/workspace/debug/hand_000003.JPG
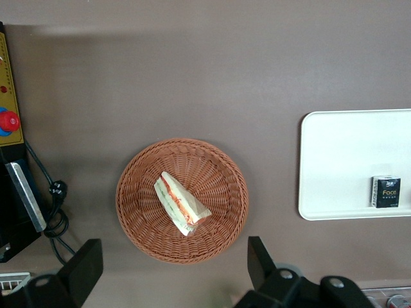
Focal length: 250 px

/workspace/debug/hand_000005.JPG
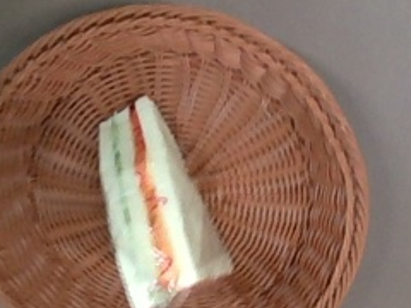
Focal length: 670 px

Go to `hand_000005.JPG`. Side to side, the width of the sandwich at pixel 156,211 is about 65 mm.
